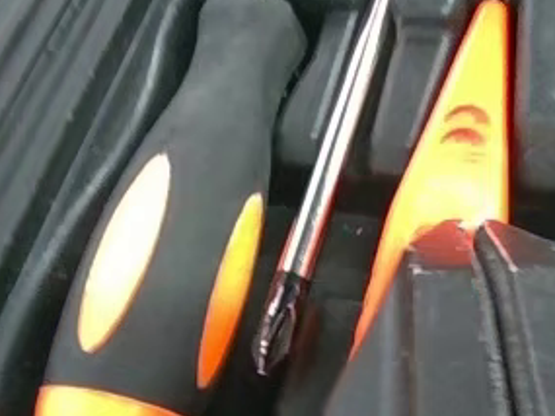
**Find the depth of the point located at 437,158. (Unit: inches) A rough figure will do.**
It's about 4 in away.

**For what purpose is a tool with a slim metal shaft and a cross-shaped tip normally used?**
Turning cross-head screws

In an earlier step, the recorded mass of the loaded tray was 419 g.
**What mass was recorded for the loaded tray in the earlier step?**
The recorded mass of the loaded tray was 419 g.

**Give the depth of pixel 111,313 relative to the camera. (Unit: inches) A rough figure will do.**
Around 4 in.

**How much is the distance from pixel 528,413 to the point located at 437,158, in inches? A rough figure will do.**
It comes to 2 in.

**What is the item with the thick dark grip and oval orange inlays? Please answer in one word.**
Handle

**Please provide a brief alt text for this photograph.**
Hand tools in a black molded case

